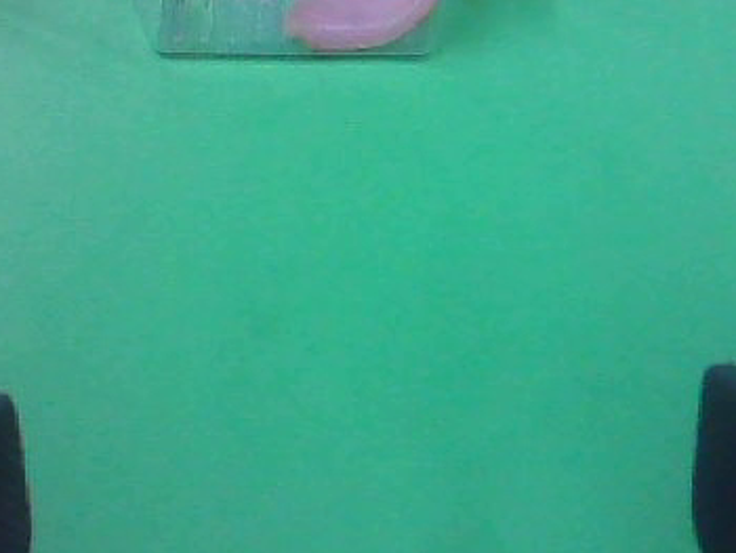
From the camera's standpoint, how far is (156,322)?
0.36 metres

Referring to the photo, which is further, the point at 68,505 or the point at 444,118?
the point at 444,118

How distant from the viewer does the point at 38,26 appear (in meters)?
0.43

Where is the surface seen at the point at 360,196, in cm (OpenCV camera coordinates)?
(-0.3, -3.0, 39.0)

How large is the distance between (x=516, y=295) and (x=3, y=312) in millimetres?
178

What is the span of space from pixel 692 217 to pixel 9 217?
0.25 metres

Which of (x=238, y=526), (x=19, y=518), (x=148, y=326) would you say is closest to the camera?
(x=19, y=518)

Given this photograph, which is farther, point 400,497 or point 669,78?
point 669,78

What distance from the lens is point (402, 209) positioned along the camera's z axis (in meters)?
0.39

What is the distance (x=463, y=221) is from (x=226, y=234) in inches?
3.42

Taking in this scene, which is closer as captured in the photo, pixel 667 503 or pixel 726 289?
pixel 667 503

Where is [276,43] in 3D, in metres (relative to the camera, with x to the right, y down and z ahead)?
(-0.037, -0.094, 0.416)

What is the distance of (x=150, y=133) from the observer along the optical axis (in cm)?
40.5

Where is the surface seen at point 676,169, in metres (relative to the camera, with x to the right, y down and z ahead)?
(0.116, -0.041, 0.396)

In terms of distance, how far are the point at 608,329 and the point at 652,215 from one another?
0.05m

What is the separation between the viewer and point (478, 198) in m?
0.39

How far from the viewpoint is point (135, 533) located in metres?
0.33

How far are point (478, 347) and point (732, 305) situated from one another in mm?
89

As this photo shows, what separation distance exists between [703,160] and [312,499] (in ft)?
0.64

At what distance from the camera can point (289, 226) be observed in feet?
1.26

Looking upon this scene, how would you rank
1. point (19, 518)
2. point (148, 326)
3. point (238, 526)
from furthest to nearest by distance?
point (148, 326), point (238, 526), point (19, 518)

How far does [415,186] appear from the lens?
39.3cm

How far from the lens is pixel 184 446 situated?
1.121ft
